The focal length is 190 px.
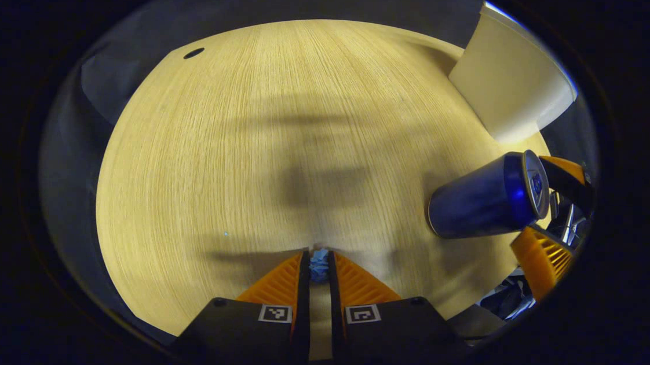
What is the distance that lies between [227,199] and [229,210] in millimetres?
12

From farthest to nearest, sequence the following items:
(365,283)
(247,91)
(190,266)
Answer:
(247,91), (190,266), (365,283)

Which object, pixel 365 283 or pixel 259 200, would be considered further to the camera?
pixel 259 200

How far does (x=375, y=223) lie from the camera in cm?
16.5

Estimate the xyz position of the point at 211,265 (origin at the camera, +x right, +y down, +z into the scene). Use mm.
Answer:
(-109, 93, 139)

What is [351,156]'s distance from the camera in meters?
0.179

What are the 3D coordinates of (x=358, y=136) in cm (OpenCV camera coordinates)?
(3.5, -5.5, 18.6)

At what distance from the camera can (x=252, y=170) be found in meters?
0.166

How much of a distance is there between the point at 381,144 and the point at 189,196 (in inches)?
8.31

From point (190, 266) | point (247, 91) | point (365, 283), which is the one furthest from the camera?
point (247, 91)

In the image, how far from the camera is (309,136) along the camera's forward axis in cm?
18.0

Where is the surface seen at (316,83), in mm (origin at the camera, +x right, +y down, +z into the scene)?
(-10, -142, 202)

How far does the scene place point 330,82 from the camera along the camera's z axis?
0.671ft

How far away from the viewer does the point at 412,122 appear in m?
0.201

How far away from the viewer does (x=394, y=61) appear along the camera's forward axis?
24.0 centimetres

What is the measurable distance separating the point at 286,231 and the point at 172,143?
0.590ft

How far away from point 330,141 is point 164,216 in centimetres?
20.5

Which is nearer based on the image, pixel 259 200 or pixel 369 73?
pixel 259 200

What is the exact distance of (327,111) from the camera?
0.625ft

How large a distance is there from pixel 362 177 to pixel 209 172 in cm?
15.3

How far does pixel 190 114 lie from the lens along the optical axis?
0.175 m

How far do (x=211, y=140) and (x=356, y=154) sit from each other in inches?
6.15
